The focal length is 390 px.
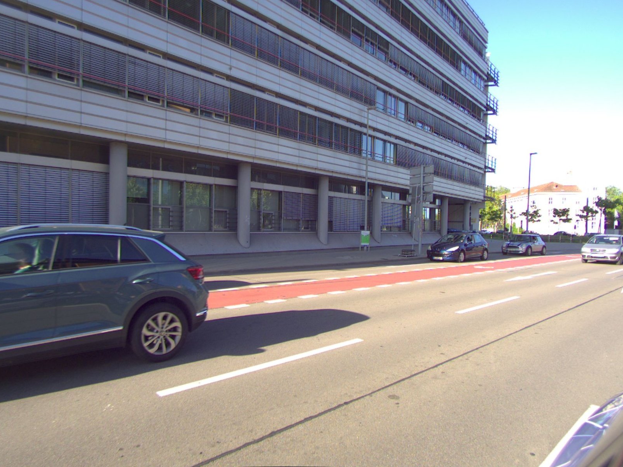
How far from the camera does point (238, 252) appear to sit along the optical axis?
17.7m

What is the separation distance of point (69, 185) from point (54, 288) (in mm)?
11370

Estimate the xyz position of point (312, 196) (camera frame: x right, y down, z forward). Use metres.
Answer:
(0.06, -2.08, 22.83)

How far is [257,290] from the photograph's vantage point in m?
9.66

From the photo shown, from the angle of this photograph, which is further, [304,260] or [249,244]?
[249,244]

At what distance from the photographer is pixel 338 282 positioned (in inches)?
446

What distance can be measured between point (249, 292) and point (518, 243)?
75.3 ft

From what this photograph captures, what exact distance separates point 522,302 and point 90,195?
543 inches

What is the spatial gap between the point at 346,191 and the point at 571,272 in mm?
13417

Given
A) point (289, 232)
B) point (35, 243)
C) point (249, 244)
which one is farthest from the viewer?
point (289, 232)

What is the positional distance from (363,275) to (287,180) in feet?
31.8

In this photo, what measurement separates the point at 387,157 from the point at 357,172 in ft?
13.2

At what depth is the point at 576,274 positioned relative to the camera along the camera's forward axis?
14340 millimetres

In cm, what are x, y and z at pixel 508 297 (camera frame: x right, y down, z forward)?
(446, 141, 910)

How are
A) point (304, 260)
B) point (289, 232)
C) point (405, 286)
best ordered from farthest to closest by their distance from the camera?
1. point (289, 232)
2. point (304, 260)
3. point (405, 286)

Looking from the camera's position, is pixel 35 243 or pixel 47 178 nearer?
pixel 35 243

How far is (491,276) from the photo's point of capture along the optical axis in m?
13.5

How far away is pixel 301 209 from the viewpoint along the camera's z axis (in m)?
22.1

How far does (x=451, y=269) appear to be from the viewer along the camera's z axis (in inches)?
613

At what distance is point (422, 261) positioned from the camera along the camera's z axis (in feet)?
64.1

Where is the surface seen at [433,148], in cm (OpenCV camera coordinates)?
(1019, -680, 3291)

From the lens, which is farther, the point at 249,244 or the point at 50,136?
the point at 249,244

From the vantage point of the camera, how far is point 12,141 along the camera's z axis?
11969 mm
